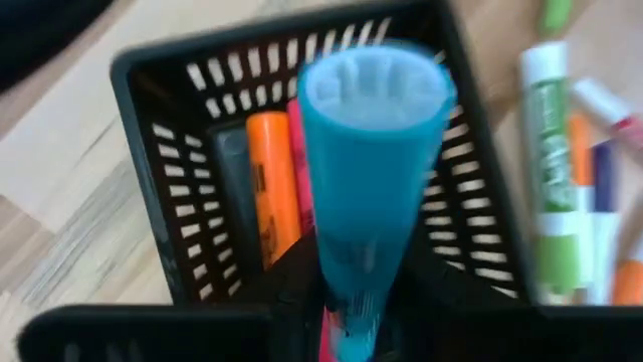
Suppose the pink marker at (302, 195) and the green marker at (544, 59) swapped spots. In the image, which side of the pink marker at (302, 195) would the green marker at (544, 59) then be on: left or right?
left
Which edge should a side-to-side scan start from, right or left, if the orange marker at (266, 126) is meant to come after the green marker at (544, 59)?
right
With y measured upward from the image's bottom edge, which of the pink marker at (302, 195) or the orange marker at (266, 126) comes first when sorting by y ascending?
the pink marker
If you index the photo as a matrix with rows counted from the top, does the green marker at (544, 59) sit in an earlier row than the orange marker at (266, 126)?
yes
